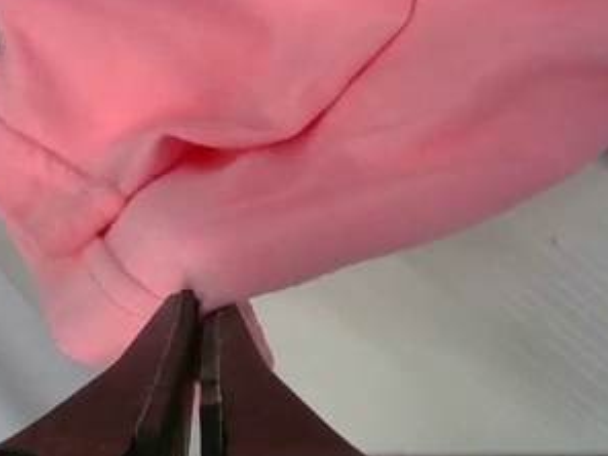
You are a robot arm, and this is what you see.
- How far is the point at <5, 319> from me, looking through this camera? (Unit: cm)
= 49.2
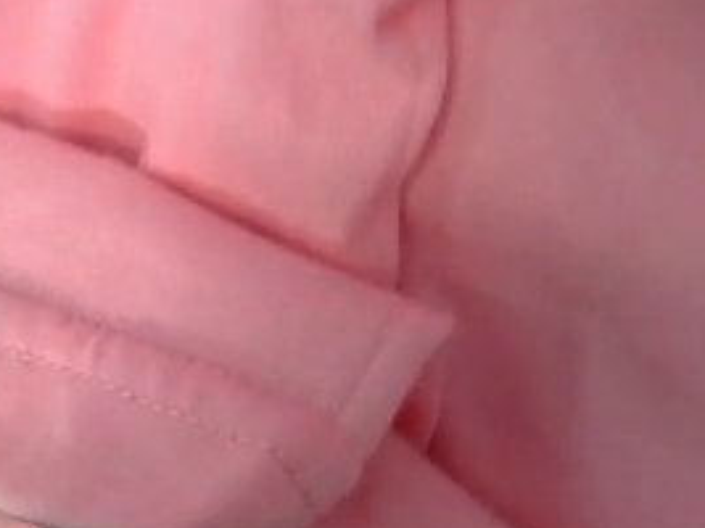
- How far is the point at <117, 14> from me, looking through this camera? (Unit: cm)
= 11.6
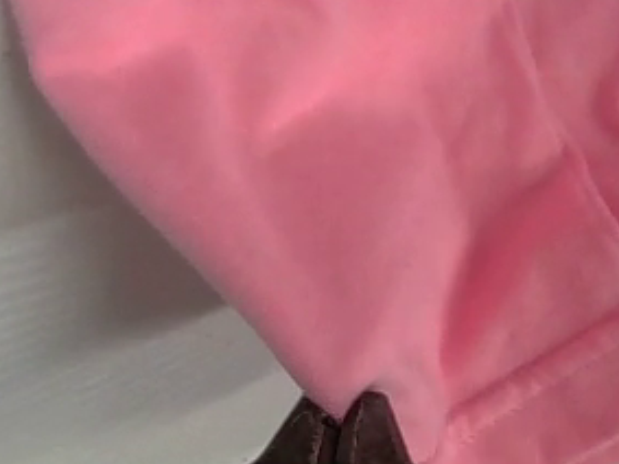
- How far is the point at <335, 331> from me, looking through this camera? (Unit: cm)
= 14.2
